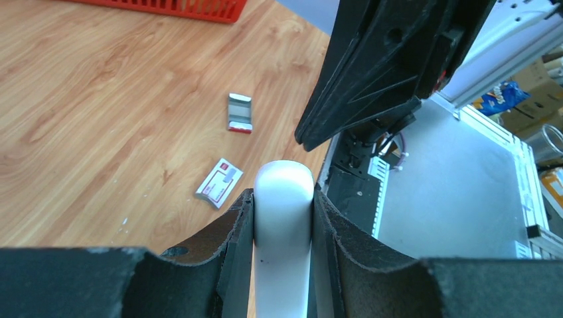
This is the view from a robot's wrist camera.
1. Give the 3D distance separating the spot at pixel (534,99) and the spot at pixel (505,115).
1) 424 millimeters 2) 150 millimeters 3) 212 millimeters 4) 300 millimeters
3)
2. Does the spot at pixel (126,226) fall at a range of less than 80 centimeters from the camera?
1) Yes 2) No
1)
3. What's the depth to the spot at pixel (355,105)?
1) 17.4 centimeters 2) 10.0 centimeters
1)
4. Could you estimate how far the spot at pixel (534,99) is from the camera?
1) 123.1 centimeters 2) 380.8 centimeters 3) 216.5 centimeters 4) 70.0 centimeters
3)
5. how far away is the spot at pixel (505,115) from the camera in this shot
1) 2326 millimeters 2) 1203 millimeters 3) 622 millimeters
1)
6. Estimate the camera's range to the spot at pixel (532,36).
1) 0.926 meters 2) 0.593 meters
2)
